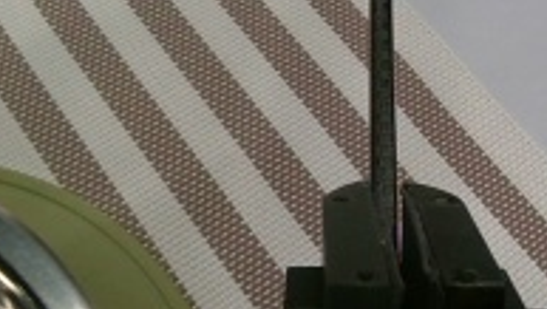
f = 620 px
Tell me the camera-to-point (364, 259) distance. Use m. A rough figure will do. It's about 0.08 metres away.
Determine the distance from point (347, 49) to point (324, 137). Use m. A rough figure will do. About 0.03 metres, straight-line.
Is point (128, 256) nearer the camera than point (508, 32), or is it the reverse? Point (128, 256).
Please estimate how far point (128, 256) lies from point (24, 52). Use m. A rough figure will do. About 0.07 metres.
